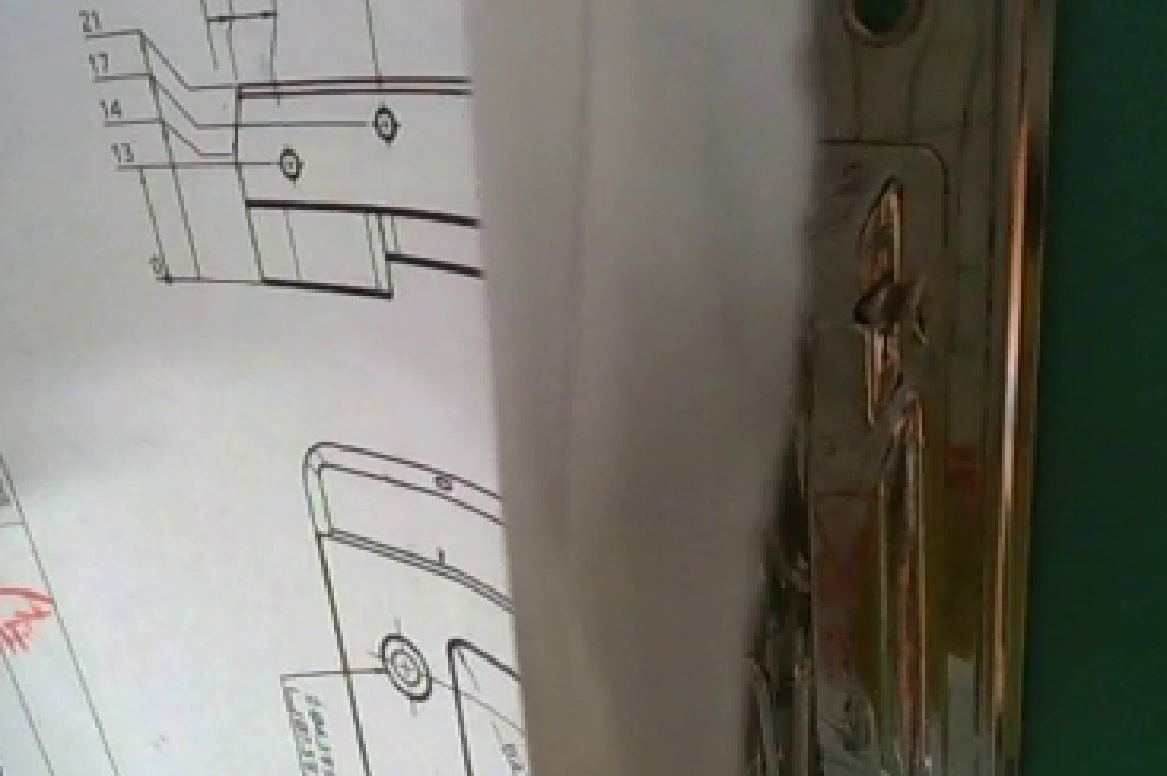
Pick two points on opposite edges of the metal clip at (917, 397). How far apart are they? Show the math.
Actual span ≈ 1.6 cm
Opposite edges: (802, 392), (1031, 403)
Span in the image = sqrt((1031 - 802)^2 + (403 - 392)^2) = 229 px
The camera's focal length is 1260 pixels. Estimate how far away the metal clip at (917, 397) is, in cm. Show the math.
Depth = focal length * actual span / span in the image = 1260 * 1.6 / 229 = 8.8 cm
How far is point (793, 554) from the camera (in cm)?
9.9
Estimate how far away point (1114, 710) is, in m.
0.094
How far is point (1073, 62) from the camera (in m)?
0.081
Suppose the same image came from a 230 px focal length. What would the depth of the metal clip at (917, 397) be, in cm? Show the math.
Depth = focal length * actual span / span in the image = 230 * 1.6 / 229 = 1.6 cm
